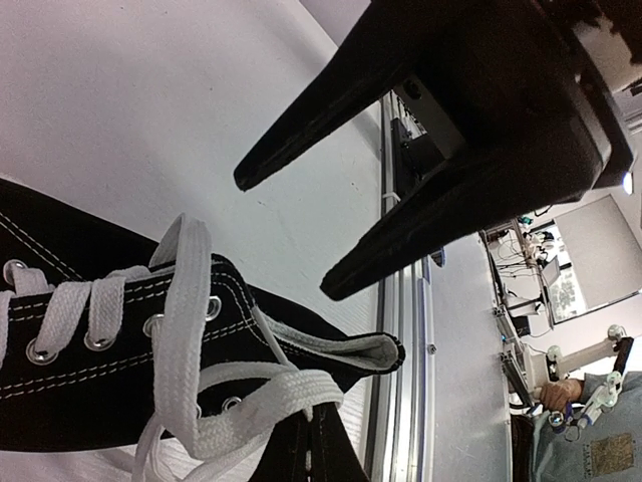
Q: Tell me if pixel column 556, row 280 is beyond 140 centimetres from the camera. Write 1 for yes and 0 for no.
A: 1
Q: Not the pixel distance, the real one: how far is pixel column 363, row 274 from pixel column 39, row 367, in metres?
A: 0.089 metres
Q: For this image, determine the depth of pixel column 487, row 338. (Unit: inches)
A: 22.4 inches
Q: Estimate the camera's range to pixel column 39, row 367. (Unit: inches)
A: 2.5 inches
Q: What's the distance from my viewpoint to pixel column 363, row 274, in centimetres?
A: 8.2 centimetres
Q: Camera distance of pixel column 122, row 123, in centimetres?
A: 15.5 centimetres
